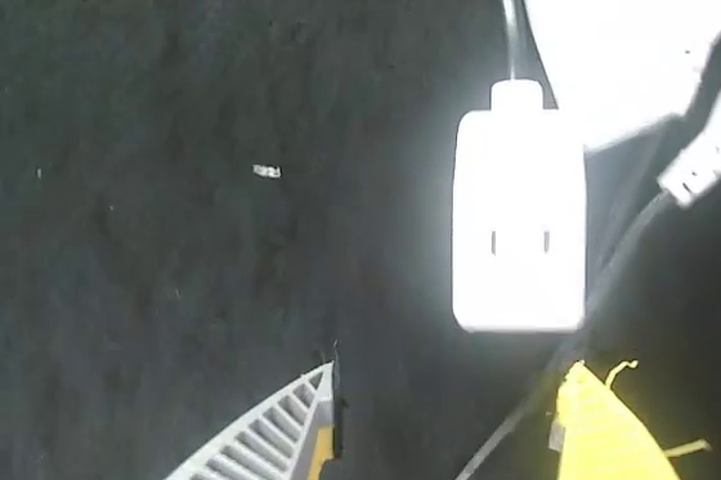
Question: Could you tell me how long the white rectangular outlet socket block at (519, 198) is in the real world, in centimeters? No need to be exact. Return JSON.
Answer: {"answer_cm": 6}

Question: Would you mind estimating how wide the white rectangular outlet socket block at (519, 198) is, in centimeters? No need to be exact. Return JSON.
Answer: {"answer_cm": 3}

